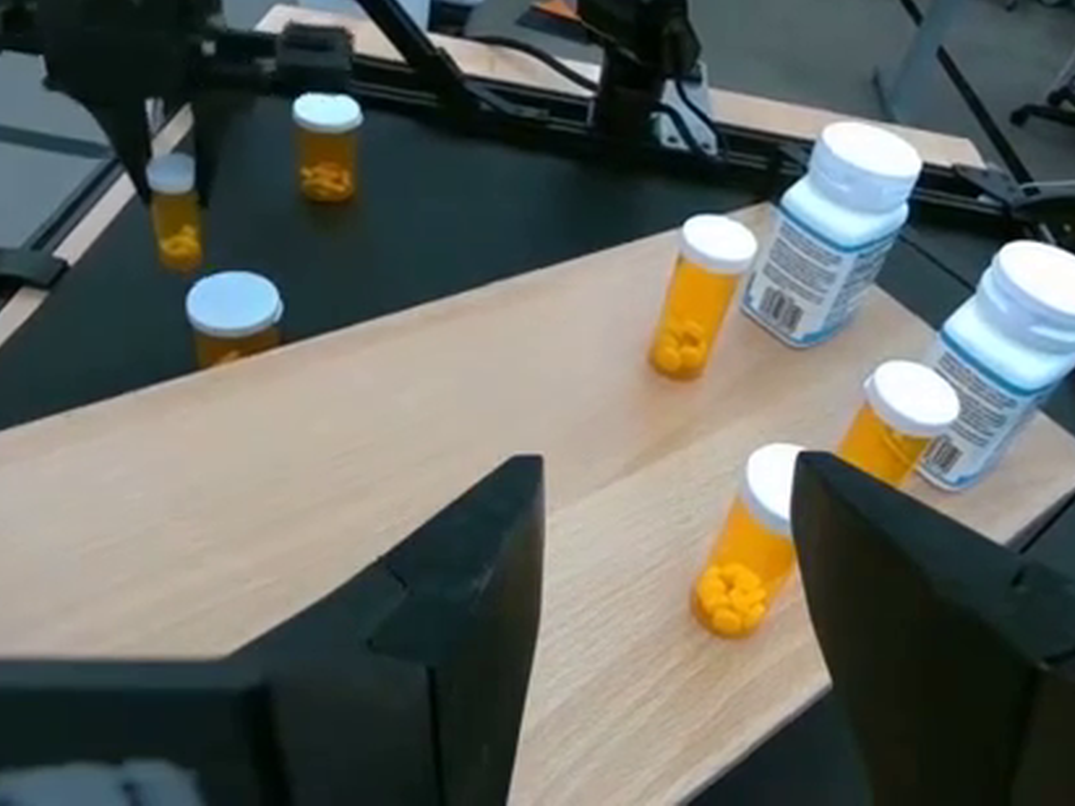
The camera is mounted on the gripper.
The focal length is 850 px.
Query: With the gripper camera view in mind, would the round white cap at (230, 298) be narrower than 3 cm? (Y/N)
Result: N
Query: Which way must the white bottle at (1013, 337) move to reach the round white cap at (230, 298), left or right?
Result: left
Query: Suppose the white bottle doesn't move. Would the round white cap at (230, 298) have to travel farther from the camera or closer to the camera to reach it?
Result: closer
